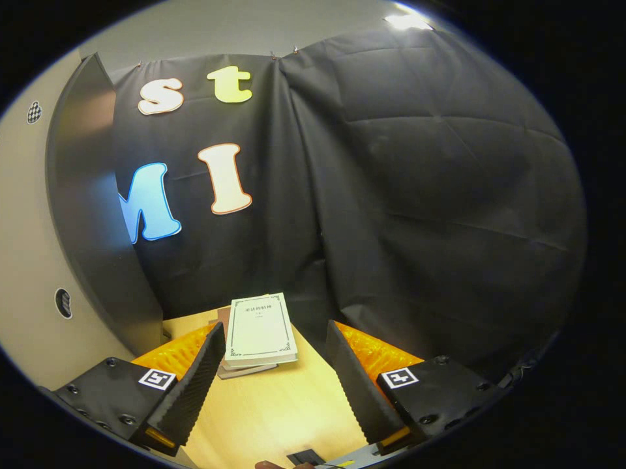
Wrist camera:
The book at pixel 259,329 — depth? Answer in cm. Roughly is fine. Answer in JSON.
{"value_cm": 47}
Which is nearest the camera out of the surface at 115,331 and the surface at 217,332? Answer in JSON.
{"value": "surface at 217,332"}
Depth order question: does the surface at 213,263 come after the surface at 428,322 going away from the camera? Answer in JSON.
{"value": true}
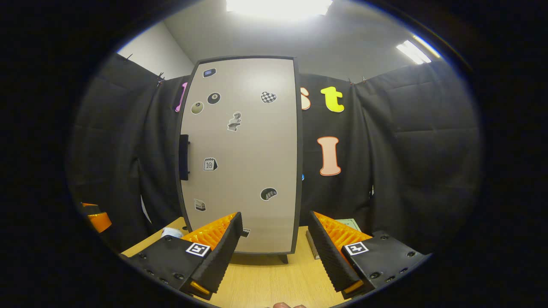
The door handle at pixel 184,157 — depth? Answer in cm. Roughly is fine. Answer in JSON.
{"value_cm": 34}
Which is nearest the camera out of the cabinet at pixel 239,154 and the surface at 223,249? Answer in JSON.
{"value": "surface at 223,249"}
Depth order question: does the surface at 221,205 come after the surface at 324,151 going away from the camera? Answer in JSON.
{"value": false}
